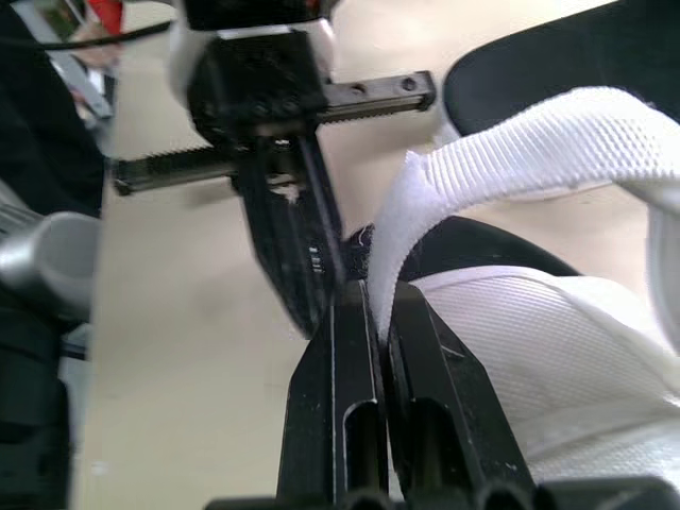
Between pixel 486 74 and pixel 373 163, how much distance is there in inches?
2.50

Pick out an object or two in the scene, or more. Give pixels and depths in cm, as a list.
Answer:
- white strap [509, 149]: 6.3 cm

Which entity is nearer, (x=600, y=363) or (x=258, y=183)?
(x=600, y=363)

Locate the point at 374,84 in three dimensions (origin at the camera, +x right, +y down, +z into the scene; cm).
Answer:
(1.2, -6.1, 14.6)

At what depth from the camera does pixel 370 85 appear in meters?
0.15

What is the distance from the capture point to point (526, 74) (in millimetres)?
178

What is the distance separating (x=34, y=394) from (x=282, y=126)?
0.25m

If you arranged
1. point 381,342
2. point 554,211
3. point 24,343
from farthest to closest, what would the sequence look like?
1. point 24,343
2. point 554,211
3. point 381,342

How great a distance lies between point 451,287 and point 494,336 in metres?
0.02

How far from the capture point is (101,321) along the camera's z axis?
191 millimetres

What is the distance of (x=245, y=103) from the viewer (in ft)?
0.41

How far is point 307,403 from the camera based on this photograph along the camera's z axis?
0.205 feet

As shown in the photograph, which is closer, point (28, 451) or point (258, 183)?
point (258, 183)

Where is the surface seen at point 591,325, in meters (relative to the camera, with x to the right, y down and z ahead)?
(0.061, 0.016, 0.099)

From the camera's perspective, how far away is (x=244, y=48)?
12.8cm

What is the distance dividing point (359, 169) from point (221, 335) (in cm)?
10.1

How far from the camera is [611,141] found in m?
0.06

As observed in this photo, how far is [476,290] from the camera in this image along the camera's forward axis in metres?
0.11
